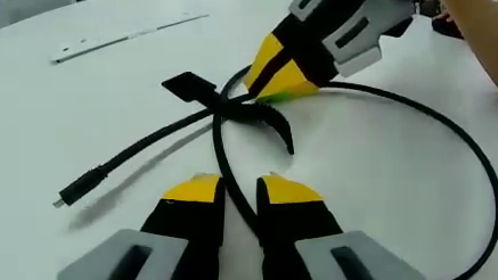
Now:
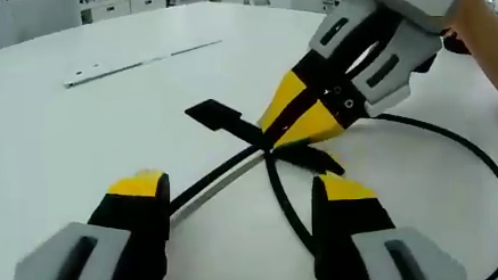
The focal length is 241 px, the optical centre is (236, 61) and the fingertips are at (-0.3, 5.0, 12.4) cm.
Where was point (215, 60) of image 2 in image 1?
[199, 33]
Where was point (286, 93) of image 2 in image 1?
[266, 53]
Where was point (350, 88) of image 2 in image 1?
[321, 48]
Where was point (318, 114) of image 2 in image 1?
[291, 71]
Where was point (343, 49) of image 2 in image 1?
[318, 12]
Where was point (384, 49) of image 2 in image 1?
[355, 12]
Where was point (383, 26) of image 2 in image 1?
out of view
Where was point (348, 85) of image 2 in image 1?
[319, 46]
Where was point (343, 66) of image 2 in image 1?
[317, 28]
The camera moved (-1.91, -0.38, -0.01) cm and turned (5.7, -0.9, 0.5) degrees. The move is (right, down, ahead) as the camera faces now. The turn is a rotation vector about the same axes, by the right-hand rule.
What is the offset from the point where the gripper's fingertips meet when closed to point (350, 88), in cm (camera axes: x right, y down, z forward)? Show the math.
Same point in image 1: (321, 48)
Lens distortion: too large to triangulate
Depth by eye ≈ 13.9 cm
Right of the camera ≈ 7.2 cm
Down from the camera ≈ 1.7 cm
From the fingertips = (right, down, depth) − fingertips = (7.2, 1.7, 13.9) − (-0.3, 5.0, 12.4) = (7.5, -3.3, 1.5) cm
Between the fingers? no
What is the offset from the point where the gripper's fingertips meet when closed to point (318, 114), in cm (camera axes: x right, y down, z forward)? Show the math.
Same point in image 1: (291, 71)
Lens distortion: too large to triangulate
Depth by eye ≈ 14.3 cm
Right of the camera ≈ 5.2 cm
Down from the camera ≈ 3.3 cm
From the fingertips = (right, down, depth) − fingertips = (5.2, 3.3, 14.3) − (-0.3, 5.0, 12.4) = (5.5, -1.7, 1.9) cm
Between the fingers? no
